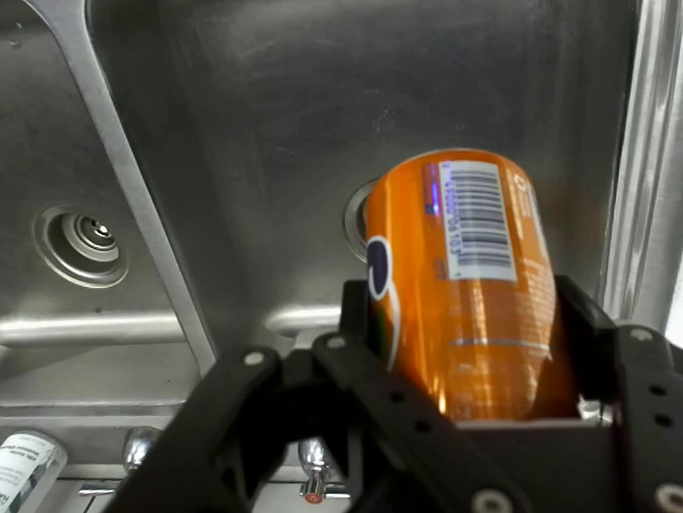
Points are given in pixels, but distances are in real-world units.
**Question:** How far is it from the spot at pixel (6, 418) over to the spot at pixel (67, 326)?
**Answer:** 12.1 cm.

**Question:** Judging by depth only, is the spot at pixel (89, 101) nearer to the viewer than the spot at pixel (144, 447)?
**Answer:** Yes.

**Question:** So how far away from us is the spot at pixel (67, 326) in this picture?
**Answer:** 68.1 cm.

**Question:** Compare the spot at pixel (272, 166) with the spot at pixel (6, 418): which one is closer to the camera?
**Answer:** The spot at pixel (272, 166).

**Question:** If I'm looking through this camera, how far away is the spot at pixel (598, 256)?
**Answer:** 41.5 cm.

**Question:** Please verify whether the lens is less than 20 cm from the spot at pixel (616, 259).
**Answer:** No.

